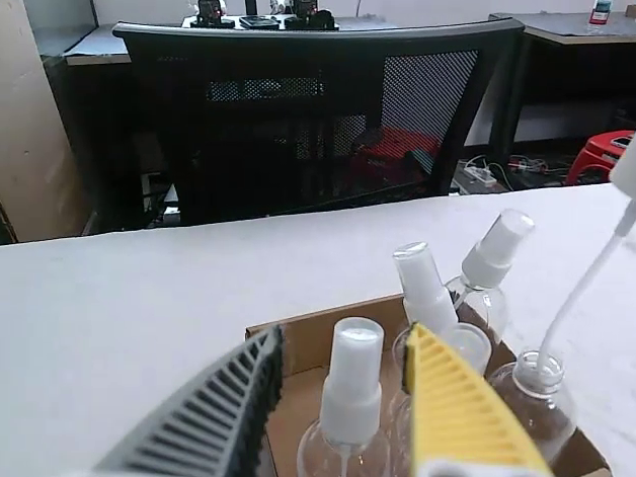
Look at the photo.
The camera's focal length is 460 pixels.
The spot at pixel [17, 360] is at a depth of 31.5 centimetres.
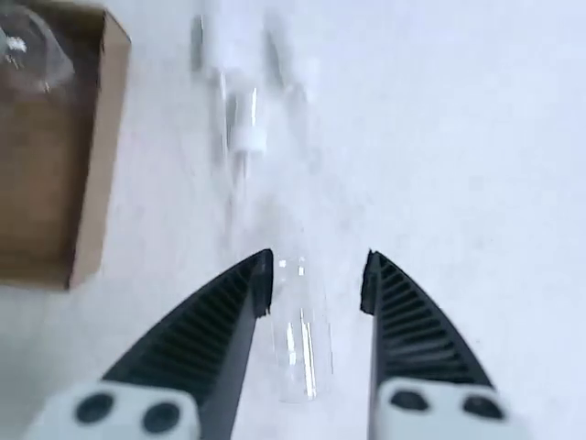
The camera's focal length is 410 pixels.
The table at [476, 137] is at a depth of 29.9 centimetres.
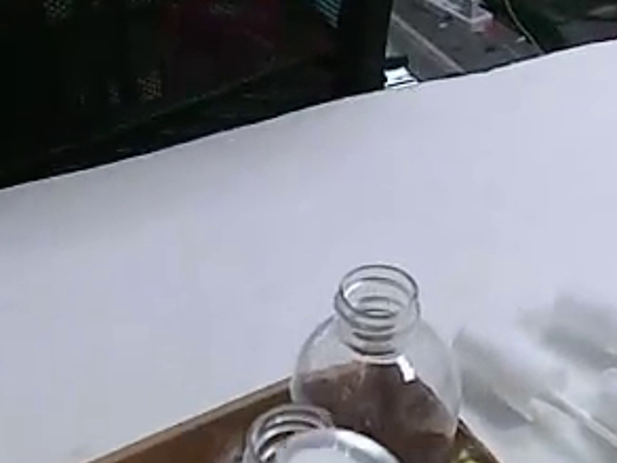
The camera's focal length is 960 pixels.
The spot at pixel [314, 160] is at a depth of 50.2 centimetres.
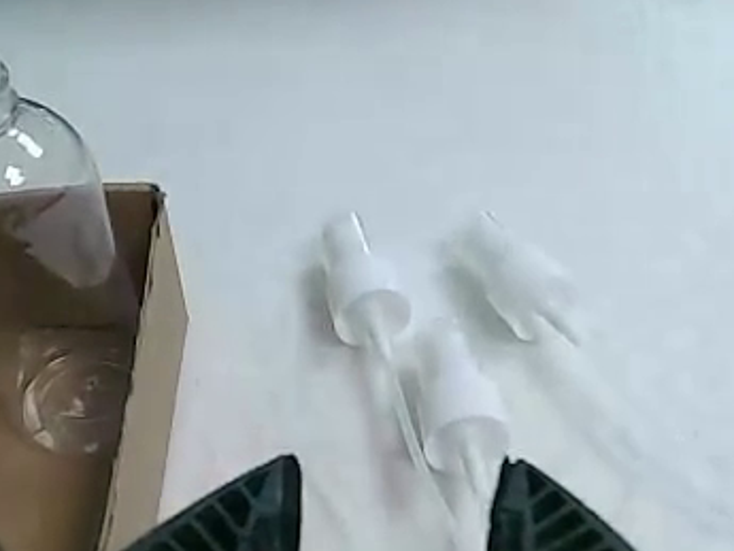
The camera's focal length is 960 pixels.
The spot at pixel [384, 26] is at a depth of 43.7 centimetres.
